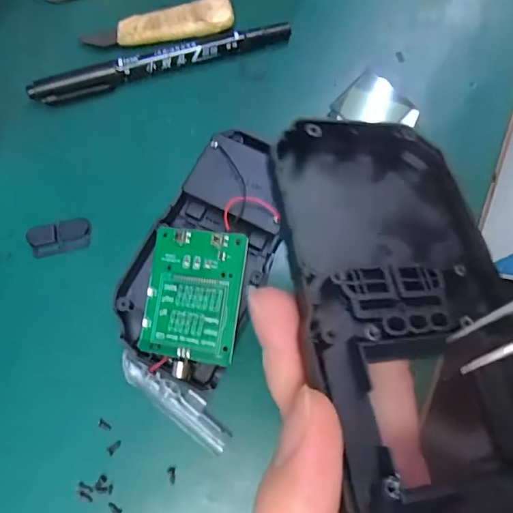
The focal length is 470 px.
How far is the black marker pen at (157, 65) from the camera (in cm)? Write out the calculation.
Edges: (28, 97), (291, 27)
Actual size across the line of sight ≈ 14.2 cm
Apparent size = √((291 − 28)² + (97 − 27)²) = 272 px
Depth = focal length × actual size ÷ apparent size = 470 × 14.2 ÷ 272 = 24.5 cm
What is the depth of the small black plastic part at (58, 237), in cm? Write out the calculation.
Edges: (28, 244), (91, 229)
Actual size across the line of sight ≈ 3.1 cm
Apparent size = √((91 − 28)² + (244 − 229)²) = 65 px
Depth = focal length × actual size ÷ apparent size = 470 × 3.1 ÷ 65 = 22.4 cm
